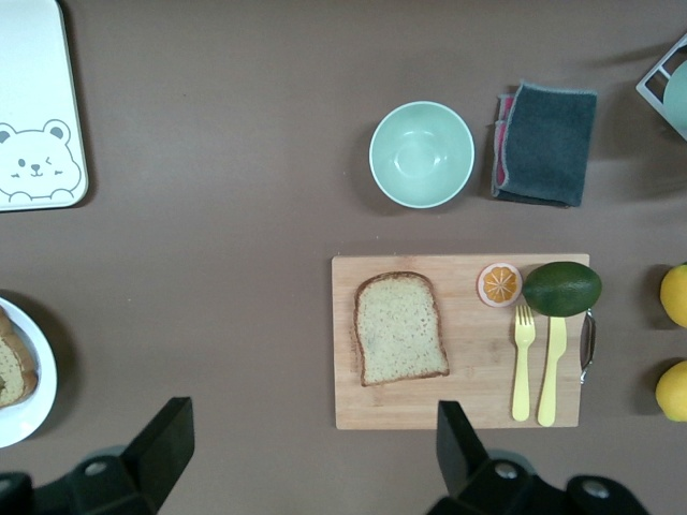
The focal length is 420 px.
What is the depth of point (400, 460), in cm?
58.5
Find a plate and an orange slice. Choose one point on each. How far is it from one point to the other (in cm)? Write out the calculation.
Plate: pixel (19, 418), depth ≈ 56.5 cm
Orange slice: pixel (499, 281), depth ≈ 52.8 cm
Difference in the image plane ≈ 67.1 cm
Depth difference = 56.5 - 52.8 = 3.7 cm
Total distance = √(difference in the image plane² + depth difference²) = √(67.1² + 3.7²) = 67.2 cm
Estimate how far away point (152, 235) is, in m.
0.551
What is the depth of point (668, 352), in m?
0.553
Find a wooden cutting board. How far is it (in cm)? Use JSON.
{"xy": [478, 329], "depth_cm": 54.3}
